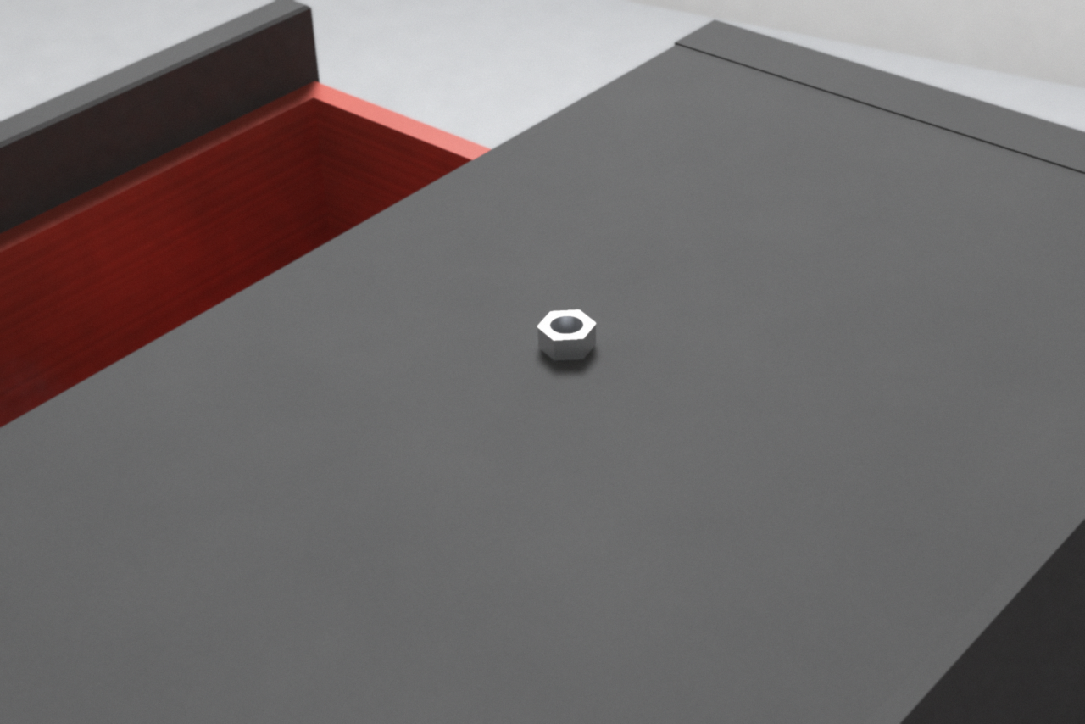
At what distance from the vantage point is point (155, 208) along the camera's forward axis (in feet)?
1.619

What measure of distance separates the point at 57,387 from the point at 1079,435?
29.3 centimetres

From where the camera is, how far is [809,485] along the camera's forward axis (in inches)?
11.82

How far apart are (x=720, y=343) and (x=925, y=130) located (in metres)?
0.101

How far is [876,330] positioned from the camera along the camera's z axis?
338 millimetres

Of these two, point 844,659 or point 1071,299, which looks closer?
point 844,659

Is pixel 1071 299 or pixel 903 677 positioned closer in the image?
pixel 903 677

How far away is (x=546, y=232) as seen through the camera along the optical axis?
1.221 feet

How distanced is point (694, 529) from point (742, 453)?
0.022m

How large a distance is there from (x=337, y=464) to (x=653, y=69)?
0.168m

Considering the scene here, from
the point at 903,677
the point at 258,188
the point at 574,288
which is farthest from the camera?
the point at 258,188

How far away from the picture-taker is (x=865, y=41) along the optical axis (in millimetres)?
3424

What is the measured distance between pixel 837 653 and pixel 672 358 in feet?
0.270

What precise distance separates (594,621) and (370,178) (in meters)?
0.277

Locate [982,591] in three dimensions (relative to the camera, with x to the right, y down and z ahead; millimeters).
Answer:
(70, 36, 277)

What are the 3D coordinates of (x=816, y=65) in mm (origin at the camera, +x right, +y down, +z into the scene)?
(68, -73, 433)

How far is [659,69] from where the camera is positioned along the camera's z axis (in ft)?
1.429

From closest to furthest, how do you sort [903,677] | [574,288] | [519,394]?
[903,677] → [519,394] → [574,288]

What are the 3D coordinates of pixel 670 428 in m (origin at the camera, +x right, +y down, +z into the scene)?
(0.023, 0.012, 0.315)

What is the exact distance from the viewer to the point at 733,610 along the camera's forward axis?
275 millimetres

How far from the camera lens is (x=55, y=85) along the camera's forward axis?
11.142 feet

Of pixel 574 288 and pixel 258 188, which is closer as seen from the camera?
pixel 574 288

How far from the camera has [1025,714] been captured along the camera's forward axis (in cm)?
30.6
